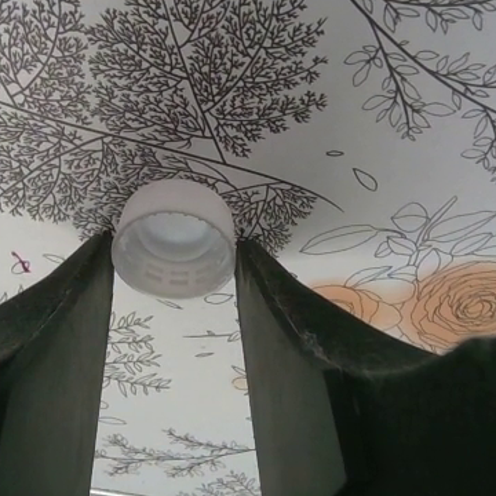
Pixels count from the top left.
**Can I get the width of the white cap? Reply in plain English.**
Roughly 3.1 centimeters.

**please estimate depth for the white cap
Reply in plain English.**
Estimated at 14.9 centimeters.

